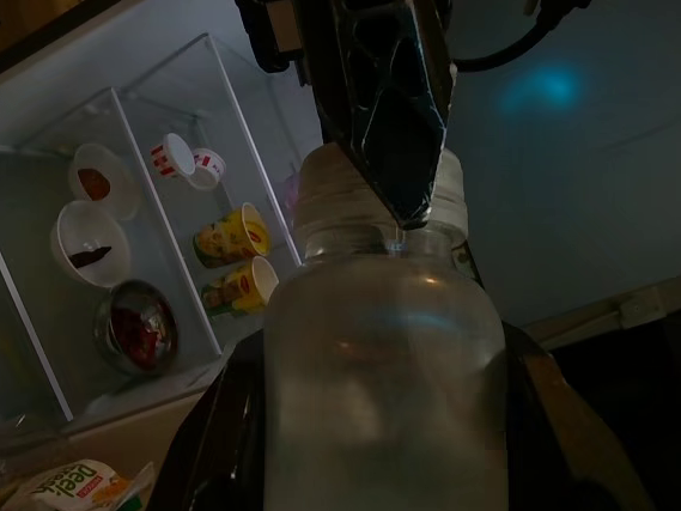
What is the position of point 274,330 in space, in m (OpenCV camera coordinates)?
(-0.011, 0.013, 0.082)

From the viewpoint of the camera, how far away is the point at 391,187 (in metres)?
0.080

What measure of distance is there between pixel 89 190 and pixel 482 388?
32.23 inches

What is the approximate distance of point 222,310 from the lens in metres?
0.710

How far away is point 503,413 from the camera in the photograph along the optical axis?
8.0 centimetres

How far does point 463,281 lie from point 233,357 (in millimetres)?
41

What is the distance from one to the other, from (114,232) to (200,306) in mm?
202

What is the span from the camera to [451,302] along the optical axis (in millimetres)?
79

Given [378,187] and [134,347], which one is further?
[134,347]

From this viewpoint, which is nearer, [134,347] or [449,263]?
[449,263]

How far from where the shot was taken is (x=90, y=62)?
615mm

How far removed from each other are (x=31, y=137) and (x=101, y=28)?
0.802 feet

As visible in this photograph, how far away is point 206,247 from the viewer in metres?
0.706

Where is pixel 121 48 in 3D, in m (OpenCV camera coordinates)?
(-0.283, -0.267, 0.617)

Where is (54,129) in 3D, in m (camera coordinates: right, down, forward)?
(-0.437, -0.192, 0.728)

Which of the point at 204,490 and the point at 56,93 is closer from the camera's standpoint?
the point at 204,490

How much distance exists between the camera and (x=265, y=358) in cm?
8.1

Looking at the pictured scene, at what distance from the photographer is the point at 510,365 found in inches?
3.16

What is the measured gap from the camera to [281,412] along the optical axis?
77mm

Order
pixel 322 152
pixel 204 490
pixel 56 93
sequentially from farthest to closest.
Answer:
1. pixel 56 93
2. pixel 322 152
3. pixel 204 490

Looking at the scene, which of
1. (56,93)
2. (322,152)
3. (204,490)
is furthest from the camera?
(56,93)

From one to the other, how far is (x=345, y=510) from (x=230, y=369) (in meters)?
0.028
